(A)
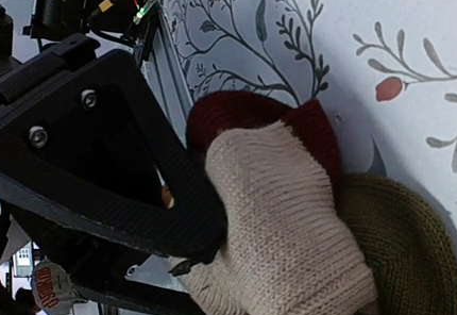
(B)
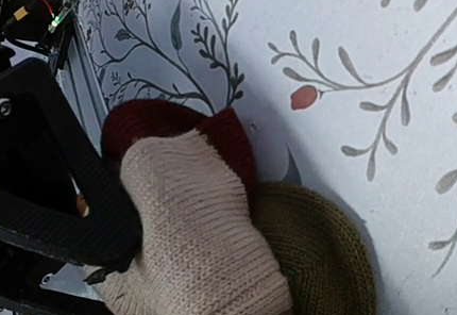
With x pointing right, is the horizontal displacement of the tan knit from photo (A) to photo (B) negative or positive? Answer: negative
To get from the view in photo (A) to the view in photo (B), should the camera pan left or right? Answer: right
